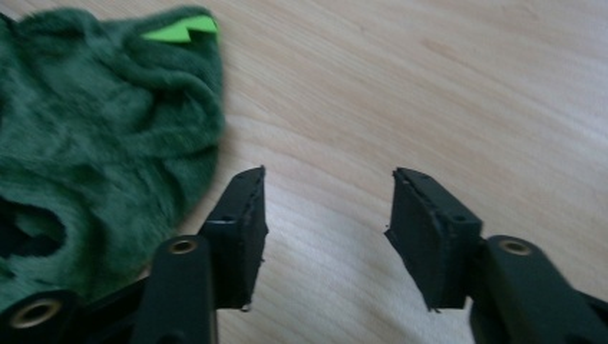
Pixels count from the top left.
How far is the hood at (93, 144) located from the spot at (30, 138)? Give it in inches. 1 in
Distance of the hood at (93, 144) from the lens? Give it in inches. 5 in
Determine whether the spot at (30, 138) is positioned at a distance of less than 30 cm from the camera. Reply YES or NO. YES
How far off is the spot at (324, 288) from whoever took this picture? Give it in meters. 0.12 m
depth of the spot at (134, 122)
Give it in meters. 0.15 m
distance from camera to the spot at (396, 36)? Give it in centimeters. 19 cm
